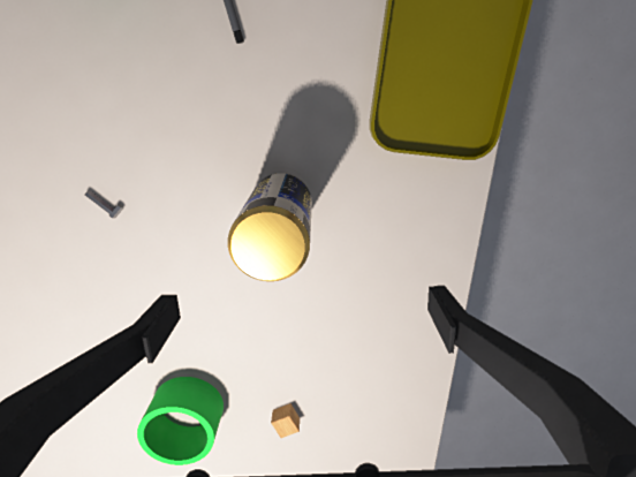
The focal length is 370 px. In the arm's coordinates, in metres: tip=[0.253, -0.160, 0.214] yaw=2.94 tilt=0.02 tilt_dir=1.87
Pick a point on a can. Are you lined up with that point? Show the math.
Can: pixel (272, 229)
Where the gripper would land: (312, 172)
Gap right in the picture: about -0.029 m
Gap up in the picture: about -0.017 m
Picture right, in the arm's axes = (cos(yaw), sin(yaw)) = (cos(2.94), sin(2.94)) = (-0.980, 0.200)
Picture up, in the arm's axes = (-sin(yaw), cos(yaw)) = (-0.200, -0.980)
Move = gap right * picture right + gap up * picture up = -0.029 * (-0.980, 0.200) + (-0.017) * (-0.200, -0.980) = (0.032, 0.011) m
New position = tip + move = (0.253, -0.160) + (0.032, 0.011) = (0.285, -0.149) m
Distance to move = sqrt(0.032^2 + 0.011^2) = 0.034 m
Lined up (within 0.02 m)? 0.034 >= 0.02, so no
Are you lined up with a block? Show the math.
Block: pixel (285, 421)
Where the gripper would land: (312, 172)
Gap right in the picture: about -0.047 m
Gap up in the picture: about -0.318 m
Picture right, in the arm's axes = (cos(yaw), sin(yaw)) = (cos(2.94), sin(2.94)) = (-0.980, 0.200)
Picture up, in the arm's axes = (-sin(yaw), cos(yaw)) = (-0.200, -0.980)
Move = gap right * picture right + gap up * picture up = -0.047 * (-0.980, 0.200) + (-0.318) * (-0.200, -0.980) = (0.110, 0.302) m
New position = tip + move = (0.253, -0.160) + (0.110, 0.302) = (0.363, 0.142) m
Distance to move = sqrt(0.110^2 + 0.302^2) = 0.321 m
Lined up (within 0.02 m)? 0.321 >= 0.02, so no
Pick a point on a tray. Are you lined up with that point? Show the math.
Tray: pixel (448, 54)
Where the gripper would land: (312, 172)
Gap right in the picture: about 0.140 m
Gap up in the picture: about 0.114 m
Picture right, in the arm's axes = (cos(yaw), sin(yaw)) = (cos(2.94), sin(2.94)) = (-0.980, 0.200)
Picture up, in the arm's axes = (-sin(yaw), cos(yaw)) = (-0.200, -0.980)
Move = gap right * picture right + gap up * picture up = 0.140 * (-0.980, 0.200) + 0.114 * (-0.200, -0.980) = (-0.160, -0.084) m
New position = tip + move = (0.253, -0.160) + (-0.160, -0.084) = (0.093, -0.244) m
Distance to move = sqrt((-0.160)^2 + (-0.084)^2) = 0.181 m
Lined up (within 0.02 m)? 0.181 >= 0.02, so no
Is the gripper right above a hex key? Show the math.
Hex key: pixel (105, 205)
Where the gripper would land: (312, 172)
Gap right in the picture: about -0.223 m
Gap up in the picture: about -0.026 m
Picture right, in the arm's axes = (cos(yaw), sin(yaw)) = (cos(2.94), sin(2.94)) = (-0.980, 0.200)
Picture up, in the arm's axes = (-sin(yaw), cos(yaw)) = (-0.200, -0.980)
Move = gap right * picture right + gap up * picture up = -0.223 * (-0.980, 0.200) + (-0.026) * (-0.200, -0.980) = (0.224, -0.019) m
New position = tip + move = (0.253, -0.160) + (0.224, -0.019) = (0.477, -0.179) m
Distance to move = sqrt(0.224^2 + (-0.019)^2) = 0.225 m
Lined up (within 0.02 m)? 0.225 >= 0.02, so no
